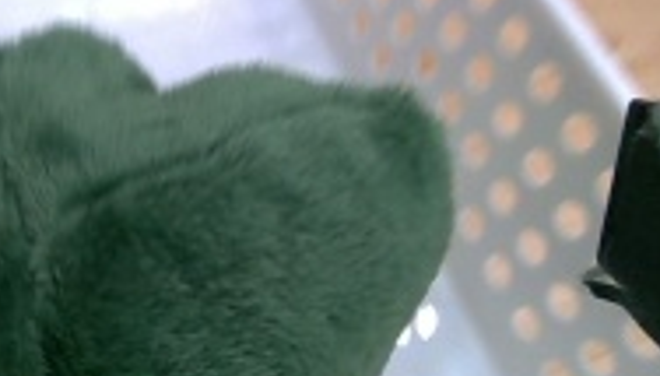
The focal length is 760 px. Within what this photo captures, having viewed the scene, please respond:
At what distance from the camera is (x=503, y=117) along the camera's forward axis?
0.702ft

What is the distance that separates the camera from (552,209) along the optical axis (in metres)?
0.207

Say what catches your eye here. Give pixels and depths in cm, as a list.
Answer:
- cloth [177,293]: 12.9 cm

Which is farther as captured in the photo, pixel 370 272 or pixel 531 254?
pixel 531 254

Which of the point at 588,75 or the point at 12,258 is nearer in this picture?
the point at 12,258

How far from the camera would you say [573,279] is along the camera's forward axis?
0.206 metres

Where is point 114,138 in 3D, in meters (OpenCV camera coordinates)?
(-0.043, -0.010, 0.146)

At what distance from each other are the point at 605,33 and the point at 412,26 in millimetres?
131

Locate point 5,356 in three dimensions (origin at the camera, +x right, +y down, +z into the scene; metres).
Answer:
(-0.056, 0.029, 0.127)

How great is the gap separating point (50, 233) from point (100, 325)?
0.021 m

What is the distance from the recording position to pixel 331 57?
0.271 metres

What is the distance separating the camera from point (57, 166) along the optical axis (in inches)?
5.59

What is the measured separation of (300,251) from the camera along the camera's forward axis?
142mm

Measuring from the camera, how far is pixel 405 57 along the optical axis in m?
0.241

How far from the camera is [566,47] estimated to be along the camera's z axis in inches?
7.62

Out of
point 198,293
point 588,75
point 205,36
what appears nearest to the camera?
point 198,293

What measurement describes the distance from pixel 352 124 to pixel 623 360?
91mm

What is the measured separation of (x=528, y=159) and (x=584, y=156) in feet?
0.055
